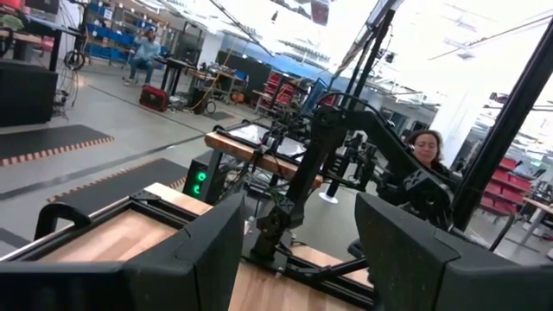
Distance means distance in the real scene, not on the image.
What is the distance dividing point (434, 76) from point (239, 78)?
345.9 centimetres

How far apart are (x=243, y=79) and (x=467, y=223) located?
518.5cm

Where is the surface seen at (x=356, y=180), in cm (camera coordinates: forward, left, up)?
(187.1, -52.1, -15.7)

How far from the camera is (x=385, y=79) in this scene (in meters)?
4.976

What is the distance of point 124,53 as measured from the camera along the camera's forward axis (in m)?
5.299

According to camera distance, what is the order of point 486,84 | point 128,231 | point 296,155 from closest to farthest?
point 128,231 < point 296,155 < point 486,84

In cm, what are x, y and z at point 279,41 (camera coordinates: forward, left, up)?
(524.1, -2.0, 217.2)

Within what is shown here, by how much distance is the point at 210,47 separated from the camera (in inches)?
214.71

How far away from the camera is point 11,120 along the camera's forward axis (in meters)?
2.643

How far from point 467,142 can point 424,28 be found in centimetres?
197.0

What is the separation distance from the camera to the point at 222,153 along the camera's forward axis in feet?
5.908

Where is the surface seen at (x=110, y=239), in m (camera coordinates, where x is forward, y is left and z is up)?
(0.595, 0.361, -0.176)

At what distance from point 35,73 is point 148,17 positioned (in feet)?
10.547

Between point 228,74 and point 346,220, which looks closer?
point 346,220

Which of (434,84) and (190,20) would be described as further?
(190,20)

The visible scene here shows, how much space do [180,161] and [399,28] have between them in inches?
161.03

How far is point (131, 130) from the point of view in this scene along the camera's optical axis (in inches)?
146.21

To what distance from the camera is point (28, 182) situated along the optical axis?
197.6 cm

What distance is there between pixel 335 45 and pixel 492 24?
229.9 cm

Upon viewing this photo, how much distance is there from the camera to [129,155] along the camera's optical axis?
296.7 centimetres

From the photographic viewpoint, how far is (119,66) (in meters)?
5.775

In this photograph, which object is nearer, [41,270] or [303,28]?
[41,270]

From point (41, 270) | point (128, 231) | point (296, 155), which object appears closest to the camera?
point (41, 270)
